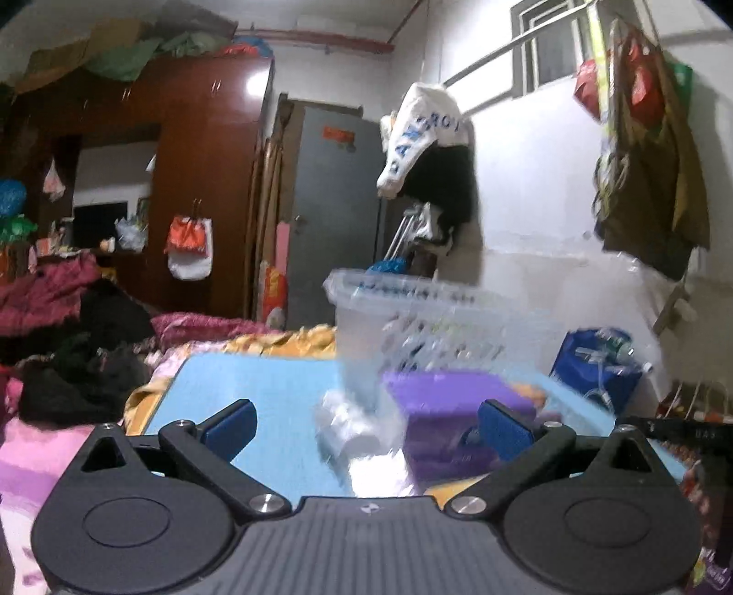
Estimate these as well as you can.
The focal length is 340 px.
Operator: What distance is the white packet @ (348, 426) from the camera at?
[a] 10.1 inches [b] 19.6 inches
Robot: a
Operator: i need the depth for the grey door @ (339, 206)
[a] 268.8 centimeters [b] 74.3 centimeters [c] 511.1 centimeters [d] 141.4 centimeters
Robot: a
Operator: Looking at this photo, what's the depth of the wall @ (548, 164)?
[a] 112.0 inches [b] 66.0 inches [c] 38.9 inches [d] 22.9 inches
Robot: c
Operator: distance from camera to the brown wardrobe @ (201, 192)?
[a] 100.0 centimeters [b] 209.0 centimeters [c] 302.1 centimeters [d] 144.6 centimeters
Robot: b
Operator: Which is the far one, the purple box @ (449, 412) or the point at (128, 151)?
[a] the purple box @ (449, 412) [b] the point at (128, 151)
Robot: b
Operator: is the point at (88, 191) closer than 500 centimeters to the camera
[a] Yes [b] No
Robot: a
